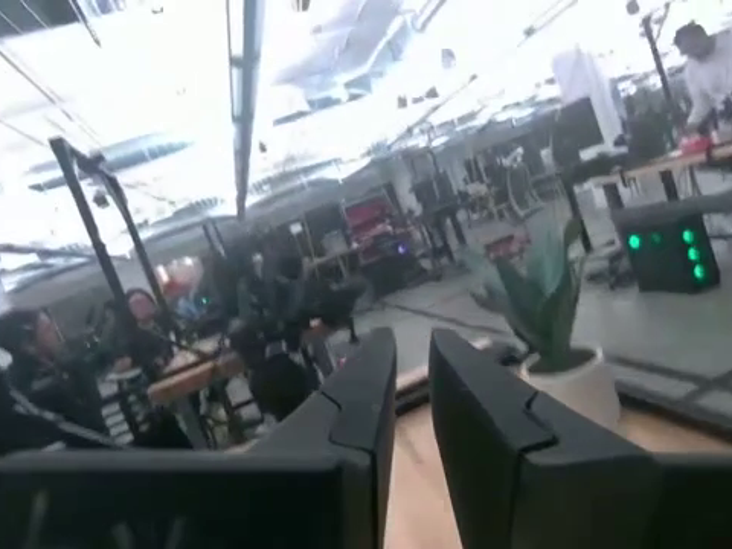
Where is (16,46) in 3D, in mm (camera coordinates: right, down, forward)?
(-2279, -1486, 3204)

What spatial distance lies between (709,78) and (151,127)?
4.427m

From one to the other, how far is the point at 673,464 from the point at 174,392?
7.206 ft

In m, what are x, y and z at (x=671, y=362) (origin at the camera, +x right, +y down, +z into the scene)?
(1.544, 0.442, 2.468)

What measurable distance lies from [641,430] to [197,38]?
412.1 cm

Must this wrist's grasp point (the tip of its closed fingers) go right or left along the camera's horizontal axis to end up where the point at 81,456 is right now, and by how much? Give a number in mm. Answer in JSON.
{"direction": "left", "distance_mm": 33}

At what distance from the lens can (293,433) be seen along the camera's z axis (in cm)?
6.3

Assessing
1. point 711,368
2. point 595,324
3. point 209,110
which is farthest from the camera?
point 209,110

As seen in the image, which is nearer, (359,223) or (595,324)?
(595,324)

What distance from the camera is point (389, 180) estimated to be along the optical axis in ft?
16.752

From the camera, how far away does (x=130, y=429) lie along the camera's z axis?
2236 mm

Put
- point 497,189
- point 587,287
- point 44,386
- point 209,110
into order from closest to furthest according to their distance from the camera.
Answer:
point 44,386
point 587,287
point 209,110
point 497,189

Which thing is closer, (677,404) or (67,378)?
(677,404)

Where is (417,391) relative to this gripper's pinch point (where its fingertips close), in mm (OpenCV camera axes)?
(76, 179, 731)

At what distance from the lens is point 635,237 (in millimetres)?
3448

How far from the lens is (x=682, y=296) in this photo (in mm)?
3270

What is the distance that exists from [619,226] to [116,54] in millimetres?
3855

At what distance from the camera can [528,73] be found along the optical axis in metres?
4.678

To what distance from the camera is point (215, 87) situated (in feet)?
14.534

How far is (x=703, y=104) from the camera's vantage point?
11.024ft

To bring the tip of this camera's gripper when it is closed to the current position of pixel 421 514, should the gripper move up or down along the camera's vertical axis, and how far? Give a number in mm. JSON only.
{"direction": "down", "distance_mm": 233}

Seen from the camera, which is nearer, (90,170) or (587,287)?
(90,170)

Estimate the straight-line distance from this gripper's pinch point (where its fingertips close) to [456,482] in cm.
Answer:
2.9

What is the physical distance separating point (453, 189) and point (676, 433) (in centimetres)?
477.0

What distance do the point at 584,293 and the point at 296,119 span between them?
3.159 meters

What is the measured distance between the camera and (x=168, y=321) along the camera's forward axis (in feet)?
8.147

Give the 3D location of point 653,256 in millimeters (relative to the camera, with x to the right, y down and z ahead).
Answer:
(1983, -121, 3377)
